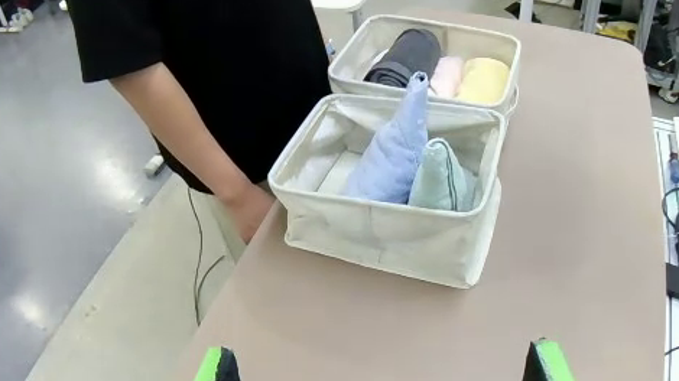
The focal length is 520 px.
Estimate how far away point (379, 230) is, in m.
0.650
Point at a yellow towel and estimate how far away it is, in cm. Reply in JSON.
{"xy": [484, 77], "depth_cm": 83.6}
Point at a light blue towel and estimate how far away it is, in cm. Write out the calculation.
Position in the image: (444, 185)
Opposite edges: (440, 208), (448, 143)
Span in the image = √((448 - 440)² + (208 - 143)²) = 65 px
True span ≈ 7.7 cm
Distance from the camera = focal length × true span / span in the image = 520 × 7.7 / 65 = 61.6 cm
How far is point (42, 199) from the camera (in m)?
2.155
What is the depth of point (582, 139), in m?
0.866
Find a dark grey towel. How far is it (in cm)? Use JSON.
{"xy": [415, 52], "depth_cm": 81.8}
